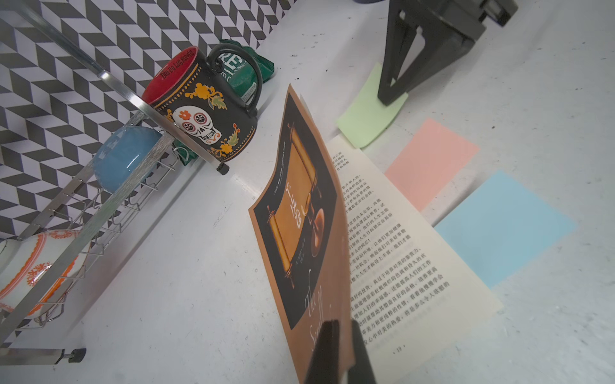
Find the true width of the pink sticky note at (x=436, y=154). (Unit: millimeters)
70 millimeters or so.
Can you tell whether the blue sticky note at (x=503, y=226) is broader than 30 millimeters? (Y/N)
Y
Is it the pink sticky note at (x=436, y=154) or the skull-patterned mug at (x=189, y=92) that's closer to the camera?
It's the pink sticky note.
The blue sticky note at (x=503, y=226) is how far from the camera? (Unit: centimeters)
It's 15.3 centimeters away.
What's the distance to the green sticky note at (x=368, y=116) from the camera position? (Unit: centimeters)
Its depth is about 24.8 centimeters.
